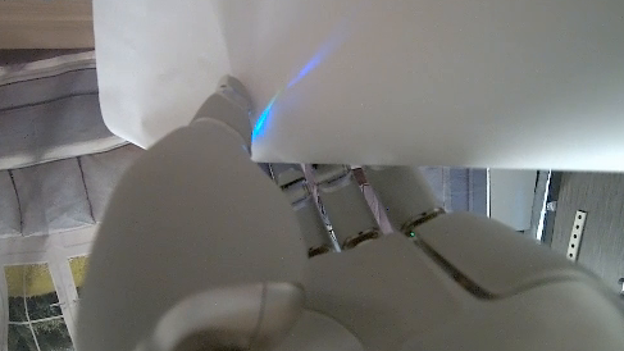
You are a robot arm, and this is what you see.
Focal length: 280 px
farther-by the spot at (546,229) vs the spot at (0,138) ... 1175 millimetres
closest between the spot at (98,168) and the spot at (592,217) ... The spot at (98,168)
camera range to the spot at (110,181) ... 600 millimetres
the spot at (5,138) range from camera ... 563 millimetres
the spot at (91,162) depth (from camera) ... 583 millimetres
